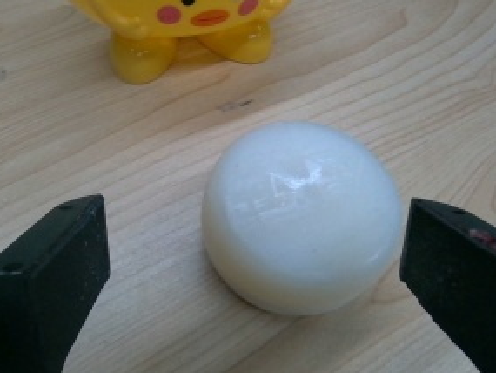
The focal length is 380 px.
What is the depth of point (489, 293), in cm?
6.7
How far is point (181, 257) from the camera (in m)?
0.145
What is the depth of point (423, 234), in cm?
8.2
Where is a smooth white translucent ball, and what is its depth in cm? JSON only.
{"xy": [303, 208], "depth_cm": 11.2}
